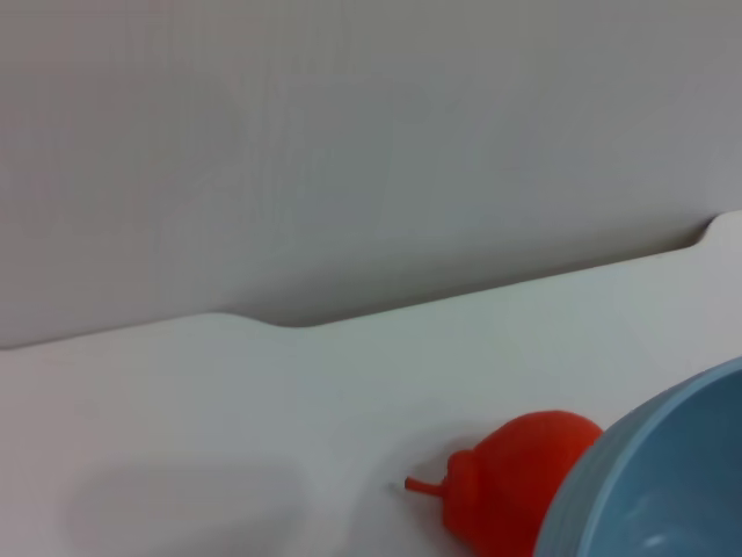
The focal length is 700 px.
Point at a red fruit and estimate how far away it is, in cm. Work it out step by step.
Pixel: (499, 487)
Opposite edges: (458, 536), (527, 414)
Apparent span = √((527 - 458)² + (536 - 414)²) = 140 px
Physical span ≈ 6.5 cm
Distance from the camera = focal length · physical span / apparent span = 700 · 6.5 / 140 = 32.5 cm
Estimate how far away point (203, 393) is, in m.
0.364
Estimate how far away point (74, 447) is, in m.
0.333
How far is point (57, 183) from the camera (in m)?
0.291
